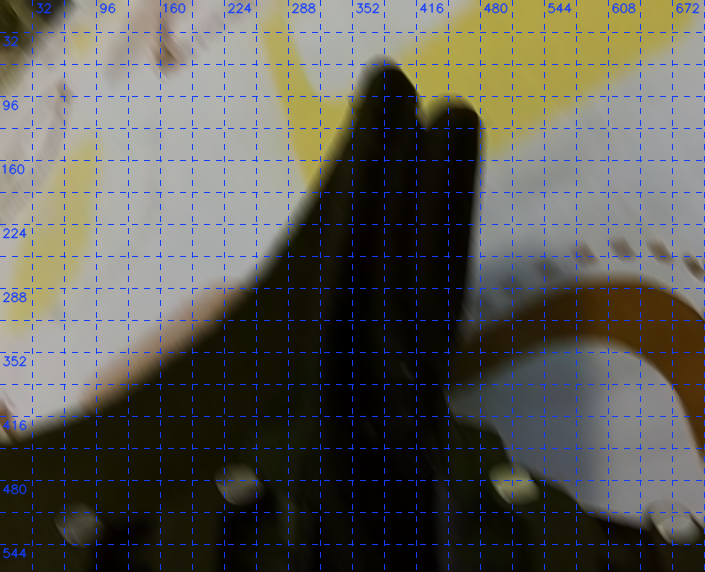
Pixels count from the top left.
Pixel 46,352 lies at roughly 37 centimeters from the camera.
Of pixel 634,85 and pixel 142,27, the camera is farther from pixel 142,27.
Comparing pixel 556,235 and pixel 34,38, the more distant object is pixel 34,38.
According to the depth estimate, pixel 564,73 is 18 centimeters from the camera.
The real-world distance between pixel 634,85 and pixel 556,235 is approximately 7 centimeters.
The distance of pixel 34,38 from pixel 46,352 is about 286 centimeters.
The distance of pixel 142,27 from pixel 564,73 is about 55 centimeters.
